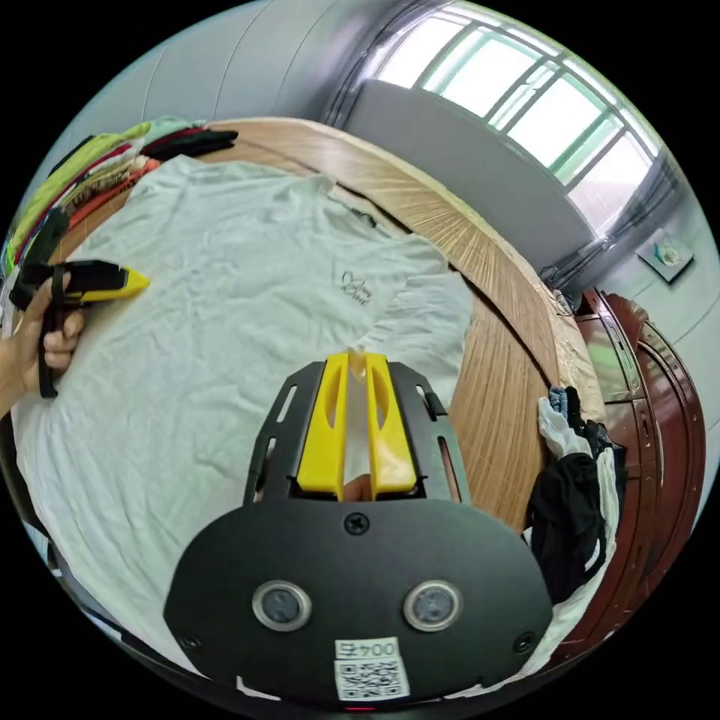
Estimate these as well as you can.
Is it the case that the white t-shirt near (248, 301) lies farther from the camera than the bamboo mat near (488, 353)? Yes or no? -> No
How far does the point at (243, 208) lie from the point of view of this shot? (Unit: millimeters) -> Maybe 268 mm.
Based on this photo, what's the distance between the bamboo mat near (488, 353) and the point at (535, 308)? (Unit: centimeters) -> The distance is about 57.8 cm.
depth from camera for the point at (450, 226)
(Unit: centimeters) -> That's 58.9 cm.
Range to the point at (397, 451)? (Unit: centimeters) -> I'd estimate 6.9 cm.
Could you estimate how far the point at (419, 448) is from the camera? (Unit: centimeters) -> Looks like 6.9 cm.
